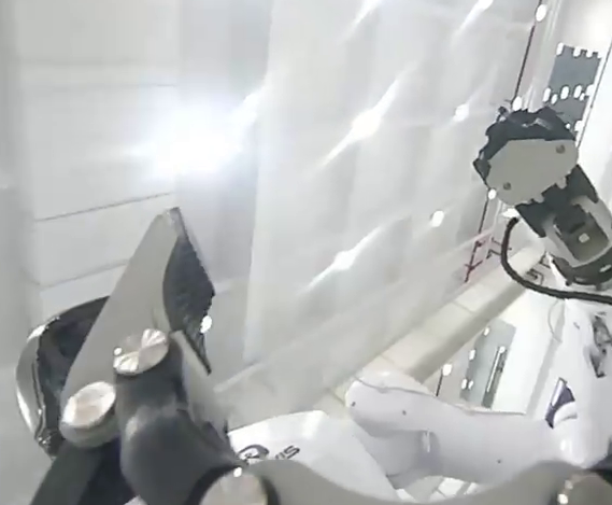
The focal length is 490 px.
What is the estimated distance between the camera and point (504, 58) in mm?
6631

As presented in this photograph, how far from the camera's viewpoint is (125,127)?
3.570 m

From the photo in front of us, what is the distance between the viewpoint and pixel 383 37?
16.103 feet

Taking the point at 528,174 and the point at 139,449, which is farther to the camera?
the point at 528,174

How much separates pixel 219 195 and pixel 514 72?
515.3 centimetres

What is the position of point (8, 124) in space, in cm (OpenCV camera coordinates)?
(-166.4, -79.2, 320.0)

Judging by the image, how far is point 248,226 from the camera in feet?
15.922

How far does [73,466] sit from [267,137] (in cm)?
444.4

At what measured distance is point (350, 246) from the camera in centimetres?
621.8

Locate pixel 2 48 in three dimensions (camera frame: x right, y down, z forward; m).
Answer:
(-1.618, -1.164, 2.980)

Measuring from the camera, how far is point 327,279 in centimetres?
623.1

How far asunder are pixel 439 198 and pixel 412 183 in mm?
766

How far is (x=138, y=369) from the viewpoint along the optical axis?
0.096m

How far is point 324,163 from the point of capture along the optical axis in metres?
5.252

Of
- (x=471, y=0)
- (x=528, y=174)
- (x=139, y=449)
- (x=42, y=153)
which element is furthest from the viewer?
(x=471, y=0)

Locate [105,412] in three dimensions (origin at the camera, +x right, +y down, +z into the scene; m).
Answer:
(-0.031, 0.025, 0.095)

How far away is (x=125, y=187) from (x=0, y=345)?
4.369ft

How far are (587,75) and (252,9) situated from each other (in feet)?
17.820

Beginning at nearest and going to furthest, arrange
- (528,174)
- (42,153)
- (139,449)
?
(139,449), (528,174), (42,153)

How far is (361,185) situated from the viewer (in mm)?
5916

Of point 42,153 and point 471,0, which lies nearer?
point 42,153

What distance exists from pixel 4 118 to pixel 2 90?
162 millimetres
